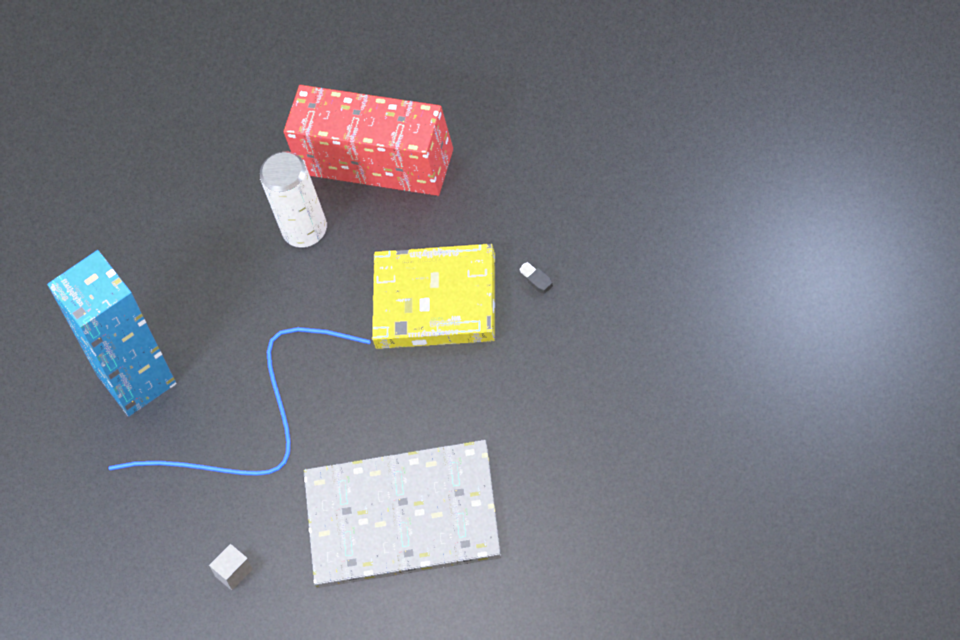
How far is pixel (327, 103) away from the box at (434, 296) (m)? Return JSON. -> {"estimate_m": 0.26}
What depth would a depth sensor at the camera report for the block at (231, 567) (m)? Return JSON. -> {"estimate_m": 3.39}
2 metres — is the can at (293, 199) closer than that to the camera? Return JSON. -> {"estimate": false}
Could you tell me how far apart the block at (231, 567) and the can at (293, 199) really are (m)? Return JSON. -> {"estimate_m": 0.43}
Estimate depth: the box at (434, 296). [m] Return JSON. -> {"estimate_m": 3.52}
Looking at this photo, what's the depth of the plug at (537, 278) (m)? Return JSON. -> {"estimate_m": 3.53}
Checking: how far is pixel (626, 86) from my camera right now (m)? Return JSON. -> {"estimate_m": 3.65}
